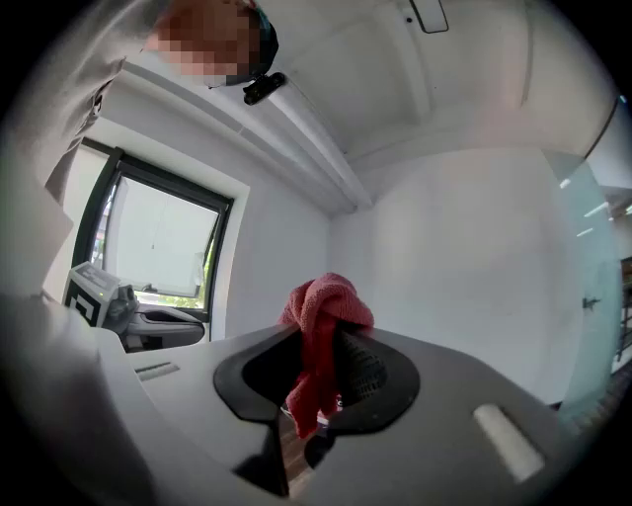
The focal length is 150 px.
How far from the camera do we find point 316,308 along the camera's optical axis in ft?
0.308

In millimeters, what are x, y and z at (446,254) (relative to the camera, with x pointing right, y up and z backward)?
(973, -26, -914)

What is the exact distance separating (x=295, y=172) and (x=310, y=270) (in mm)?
872

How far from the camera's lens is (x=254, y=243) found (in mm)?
943

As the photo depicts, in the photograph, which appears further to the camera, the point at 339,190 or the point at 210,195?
the point at 339,190

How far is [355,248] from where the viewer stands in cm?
148.2

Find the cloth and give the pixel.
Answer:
(321,341)

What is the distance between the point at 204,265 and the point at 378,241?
1.533m

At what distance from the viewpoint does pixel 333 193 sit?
4.328 feet

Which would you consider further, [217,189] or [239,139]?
[217,189]

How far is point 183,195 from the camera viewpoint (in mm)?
817

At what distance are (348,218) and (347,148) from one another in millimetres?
1233

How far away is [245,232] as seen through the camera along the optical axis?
89.5 cm

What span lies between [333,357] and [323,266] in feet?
5.006

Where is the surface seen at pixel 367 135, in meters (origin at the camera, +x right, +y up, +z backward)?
(0.718, 1.629, -1.747)

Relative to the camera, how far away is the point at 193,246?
39.08 inches

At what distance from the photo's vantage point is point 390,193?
135.7 centimetres
